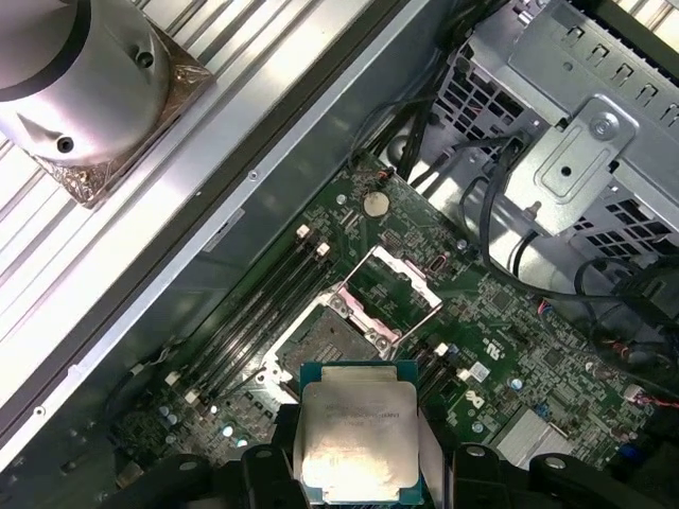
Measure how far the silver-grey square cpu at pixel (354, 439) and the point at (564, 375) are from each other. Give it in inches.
9.4 in
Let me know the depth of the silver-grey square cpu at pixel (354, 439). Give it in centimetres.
15.3 cm
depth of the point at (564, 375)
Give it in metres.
0.321 m
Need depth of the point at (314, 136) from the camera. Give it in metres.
0.205 m
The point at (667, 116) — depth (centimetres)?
25.2 cm
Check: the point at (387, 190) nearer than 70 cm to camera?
yep
